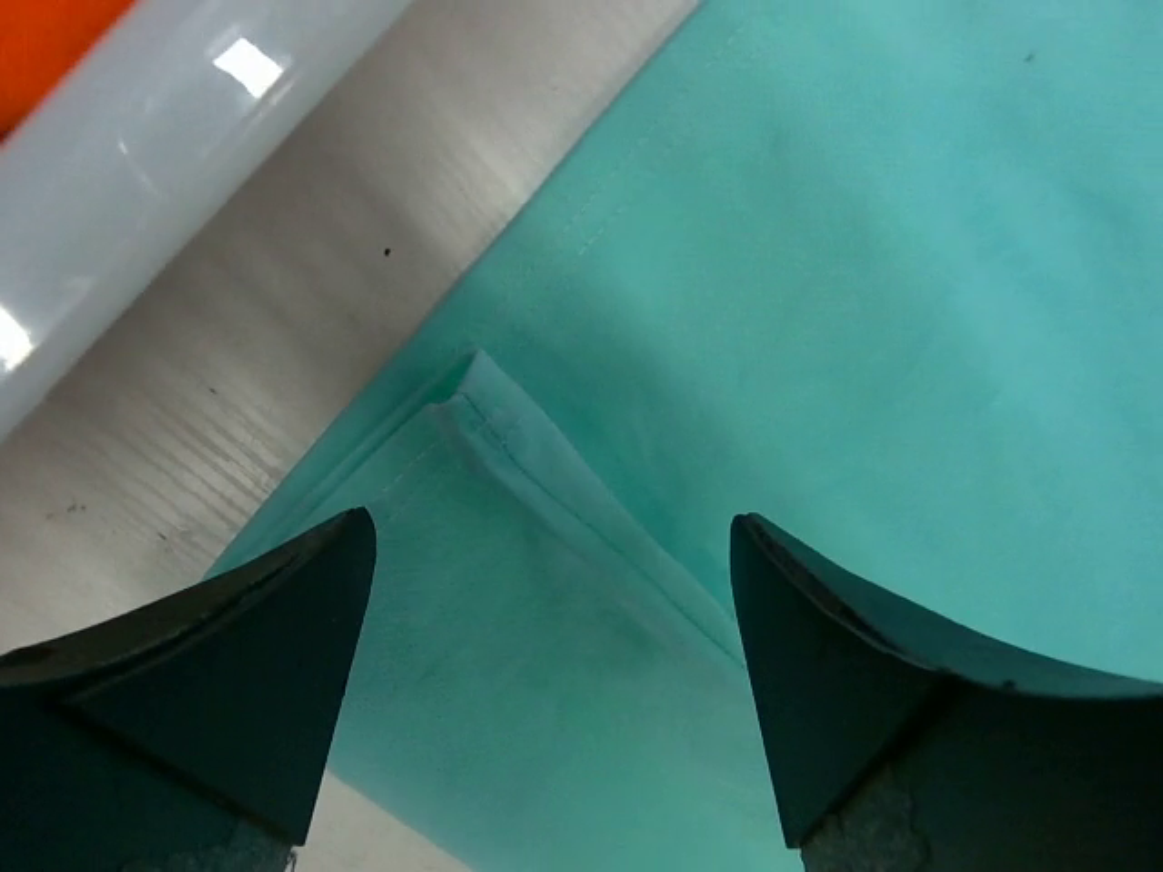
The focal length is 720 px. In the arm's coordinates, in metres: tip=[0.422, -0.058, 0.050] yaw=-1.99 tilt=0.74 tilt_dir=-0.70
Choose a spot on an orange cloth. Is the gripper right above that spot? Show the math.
Orange cloth: pixel (46, 35)
Where the gripper would land: (528, 489)
Gap right in the image ~ -0.095 m
Gap up in the image ~ 0.096 m
Image right, in the arm's axes = (cos(yaw), sin(yaw)) = (cos(-1.99), sin(-1.99)) = (-0.407, -0.913)
Image up, in the arm's axes = (-sin(yaw), cos(yaw)) = (0.913, -0.407)
Move = gap right * image right + gap up * image up = -0.095 * (-0.407, -0.913) + 0.096 * (0.913, -0.407) = (0.126, 0.048) m
New position = tip + move = (0.422, -0.058) + (0.126, 0.048) = (0.548, -0.010) m
Distance to move = sqrt(0.126**2 + 0.048**2) = 0.135 m
Lined up (within 0.02 m)? 0.135 >= 0.02, so no
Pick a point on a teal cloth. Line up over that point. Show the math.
Teal cloth: pixel (829, 289)
Where the gripper would land: (528, 489)
Gap right in the image ~ 0.079 m
Gap up in the image ~ 0.051 m
Image right, in the arm's axes = (cos(yaw), sin(yaw)) = (cos(-1.99), sin(-1.99)) = (-0.407, -0.913)
Image up, in the arm's axes = (-sin(yaw), cos(yaw)) = (0.913, -0.407)
Move = gap right * image right + gap up * image up = 0.079 * (-0.407, -0.913) + 0.051 * (0.913, -0.407) = (0.014, -0.093) m
New position = tip + move = (0.422, -0.058) + (0.014, -0.093) = (0.436, -0.151) m
Distance to move = sqrt(0.014**2 + (-0.093)**2) = 0.094 m
Lined up already (within 0.02 m)? 0.094 >= 0.02, so no
